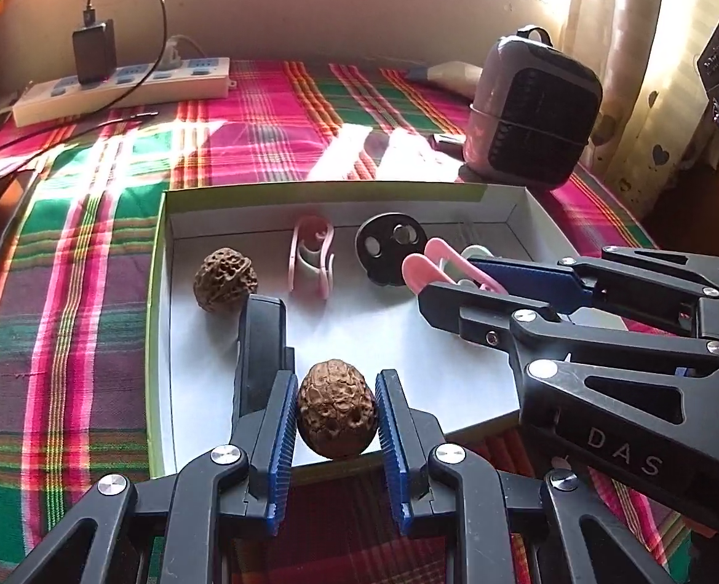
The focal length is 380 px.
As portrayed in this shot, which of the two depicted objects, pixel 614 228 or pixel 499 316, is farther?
pixel 614 228

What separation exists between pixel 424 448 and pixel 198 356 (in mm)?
115

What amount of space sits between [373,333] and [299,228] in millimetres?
68

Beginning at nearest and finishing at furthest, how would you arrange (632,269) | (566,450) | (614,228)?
(566,450), (632,269), (614,228)

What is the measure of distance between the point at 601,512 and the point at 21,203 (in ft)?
1.055

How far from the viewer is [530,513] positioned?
0.065 m

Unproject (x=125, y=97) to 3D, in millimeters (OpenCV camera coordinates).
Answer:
(-229, -194, 286)

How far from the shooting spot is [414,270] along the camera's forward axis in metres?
0.153

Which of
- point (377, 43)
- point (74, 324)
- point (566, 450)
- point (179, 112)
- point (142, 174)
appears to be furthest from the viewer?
point (377, 43)

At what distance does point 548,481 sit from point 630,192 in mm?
978

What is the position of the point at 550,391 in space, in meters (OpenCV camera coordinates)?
(0.043, 0.023, 0.076)

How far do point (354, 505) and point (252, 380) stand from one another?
0.214 feet

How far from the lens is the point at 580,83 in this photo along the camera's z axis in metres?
0.240

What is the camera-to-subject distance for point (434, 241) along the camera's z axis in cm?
16.0

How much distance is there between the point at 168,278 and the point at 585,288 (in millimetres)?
188

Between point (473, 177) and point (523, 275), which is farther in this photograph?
point (473, 177)

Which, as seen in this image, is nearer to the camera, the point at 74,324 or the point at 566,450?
the point at 566,450

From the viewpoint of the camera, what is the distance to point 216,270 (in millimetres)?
158

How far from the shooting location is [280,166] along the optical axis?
10.40 inches

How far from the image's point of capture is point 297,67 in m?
0.428

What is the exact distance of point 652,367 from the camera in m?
0.075

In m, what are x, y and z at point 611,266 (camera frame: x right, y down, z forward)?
(0.098, -0.009, 0.124)

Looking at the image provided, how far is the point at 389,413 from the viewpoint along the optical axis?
9.6 cm
